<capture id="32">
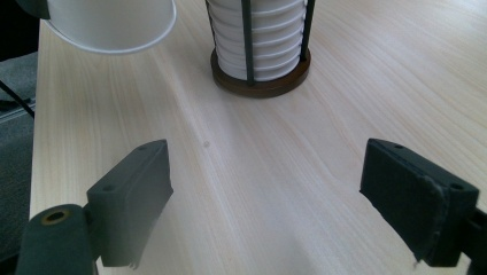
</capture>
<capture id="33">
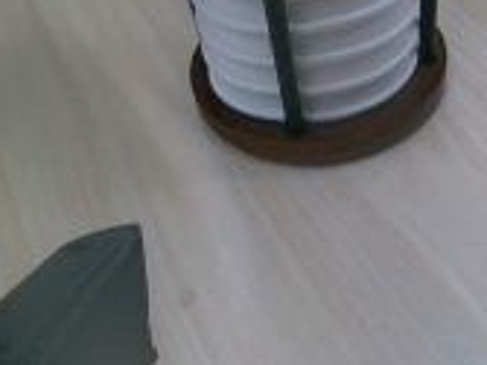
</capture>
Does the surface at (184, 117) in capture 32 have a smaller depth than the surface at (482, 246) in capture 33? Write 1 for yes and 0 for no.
0

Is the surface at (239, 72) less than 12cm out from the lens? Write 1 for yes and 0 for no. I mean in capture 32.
0

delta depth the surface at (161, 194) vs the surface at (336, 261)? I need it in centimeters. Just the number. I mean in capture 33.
3.5

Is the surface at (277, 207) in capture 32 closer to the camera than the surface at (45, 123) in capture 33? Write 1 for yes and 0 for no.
1

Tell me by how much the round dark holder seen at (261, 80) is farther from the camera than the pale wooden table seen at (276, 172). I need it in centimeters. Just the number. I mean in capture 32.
3.8

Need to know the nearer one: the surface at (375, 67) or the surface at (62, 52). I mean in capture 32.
surface at (375, 67)

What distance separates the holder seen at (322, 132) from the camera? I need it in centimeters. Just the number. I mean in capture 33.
23.5

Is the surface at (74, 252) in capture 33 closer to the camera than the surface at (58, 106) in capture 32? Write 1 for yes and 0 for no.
1

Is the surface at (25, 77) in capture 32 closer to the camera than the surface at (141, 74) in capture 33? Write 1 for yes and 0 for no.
0

